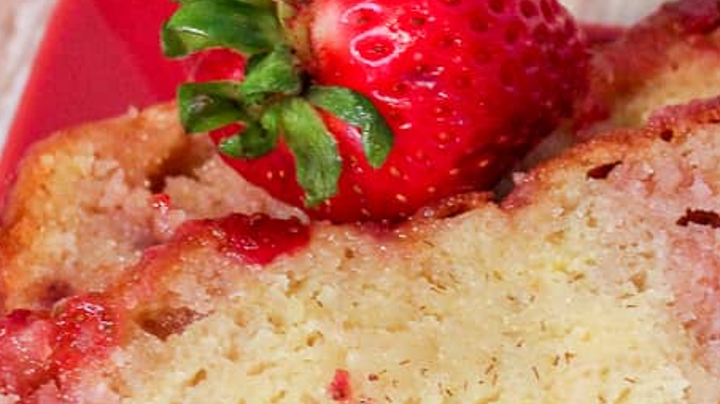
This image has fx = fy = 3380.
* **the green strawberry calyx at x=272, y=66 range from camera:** 336mm
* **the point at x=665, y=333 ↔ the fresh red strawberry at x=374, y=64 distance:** 40mm
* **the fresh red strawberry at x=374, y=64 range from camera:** 339mm
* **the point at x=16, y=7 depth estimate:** 435mm
